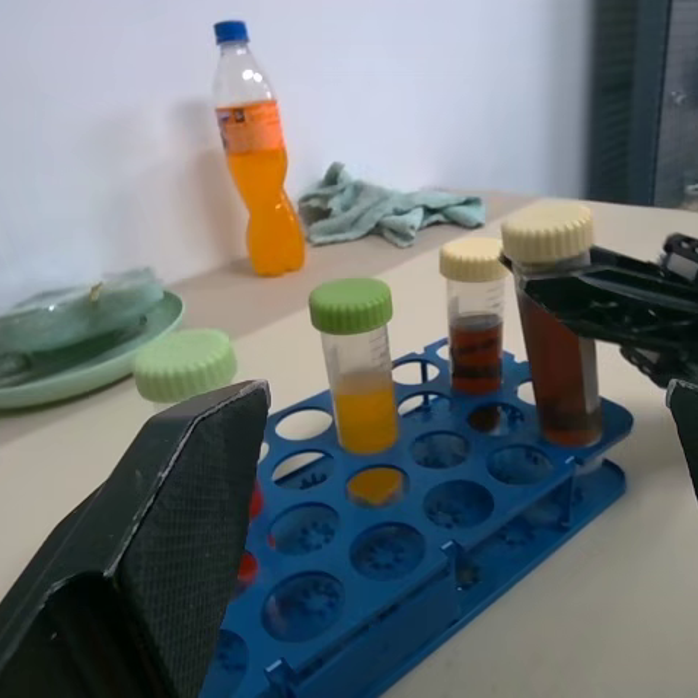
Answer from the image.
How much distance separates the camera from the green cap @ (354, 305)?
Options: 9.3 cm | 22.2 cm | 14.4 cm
22.2 cm
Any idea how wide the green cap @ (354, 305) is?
3.2 cm
